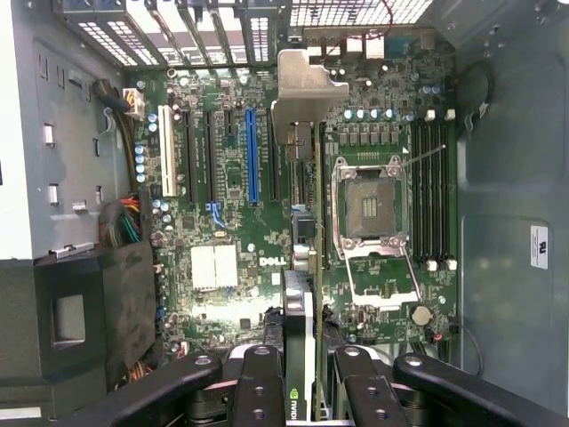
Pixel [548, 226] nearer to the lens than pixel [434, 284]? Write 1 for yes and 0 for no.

1

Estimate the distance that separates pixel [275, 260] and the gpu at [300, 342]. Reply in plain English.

Straight line: 22.1 cm.

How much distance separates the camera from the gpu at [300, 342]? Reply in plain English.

It's roughly 13.3 cm from the lens.

